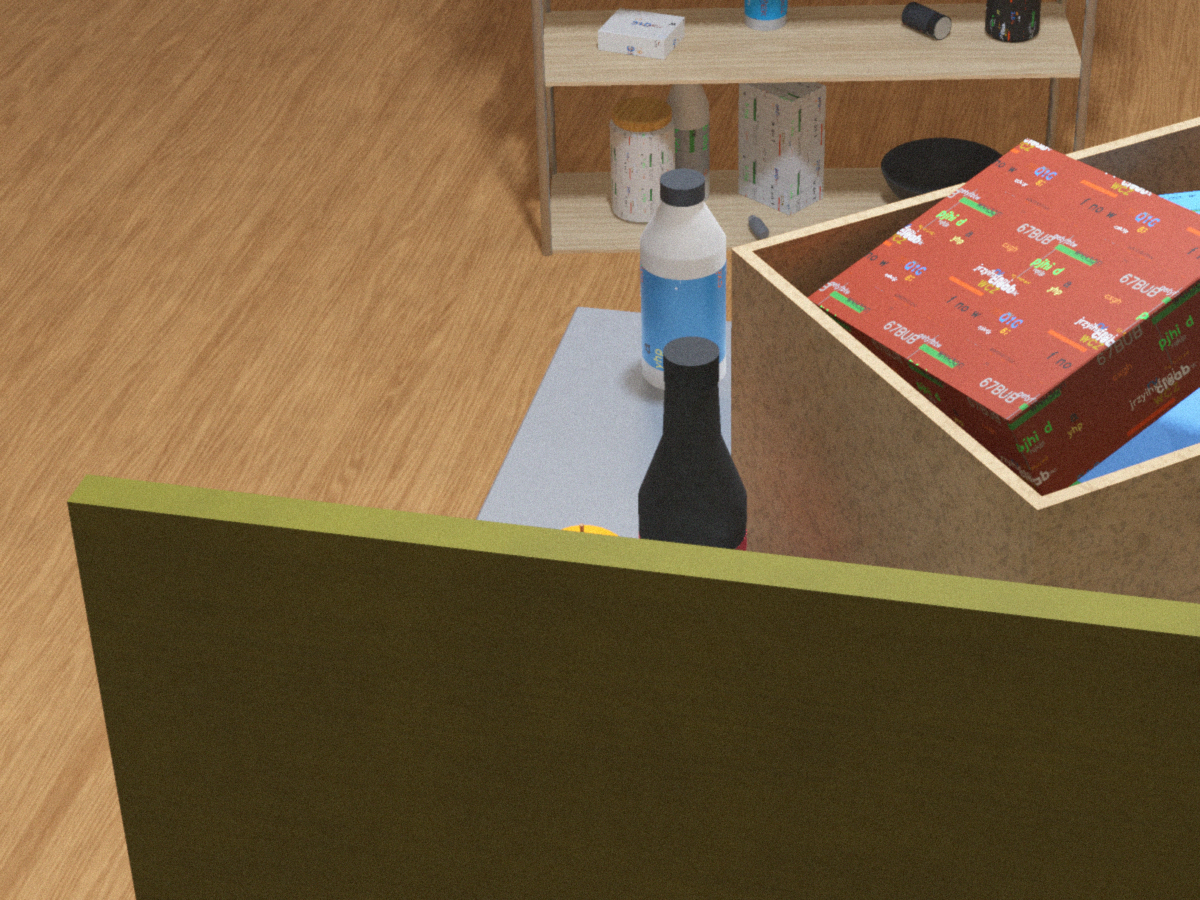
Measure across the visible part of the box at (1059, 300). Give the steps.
Real size ≈ 17.1 cm
Edges: (928, 400), (1182, 207)
Apparent size = sqrt((1182 - 928)^2 + (400 - 207)^2) = 319 px
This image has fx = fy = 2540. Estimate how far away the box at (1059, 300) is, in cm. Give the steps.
Depth = focal length * real size / apparent size = 2540 * 17.1 / 319 = 136.2 cm
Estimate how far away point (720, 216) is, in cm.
343.8
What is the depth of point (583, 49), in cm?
331.7
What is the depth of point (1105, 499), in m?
1.253
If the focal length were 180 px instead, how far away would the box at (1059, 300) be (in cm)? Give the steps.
Depth = focal length * real size / apparent size = 180 * 17.1 / 319 = 9.6 cm
